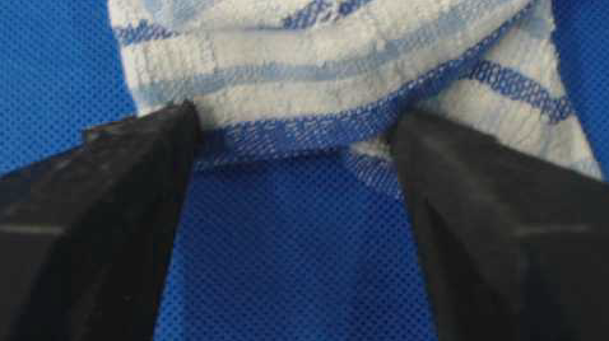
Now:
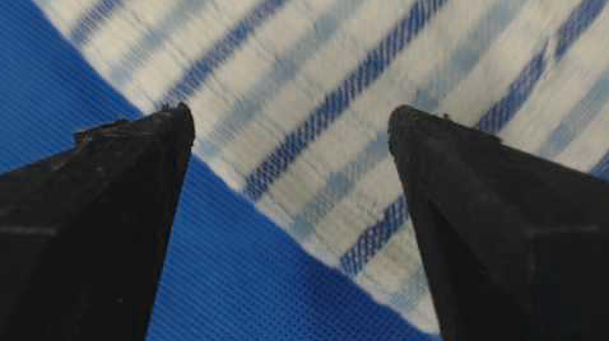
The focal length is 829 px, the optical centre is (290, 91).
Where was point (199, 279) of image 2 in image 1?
out of view
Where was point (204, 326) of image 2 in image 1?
out of view
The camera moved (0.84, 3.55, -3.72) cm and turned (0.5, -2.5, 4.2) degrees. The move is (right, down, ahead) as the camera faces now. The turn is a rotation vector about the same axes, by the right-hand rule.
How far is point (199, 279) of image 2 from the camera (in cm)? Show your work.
Same point in image 1: out of view, so can't triangulate
Depth ≈ 19.2 cm
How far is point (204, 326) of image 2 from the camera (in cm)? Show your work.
Same point in image 1: out of view, so can't triangulate
Depth ≈ 19.0 cm
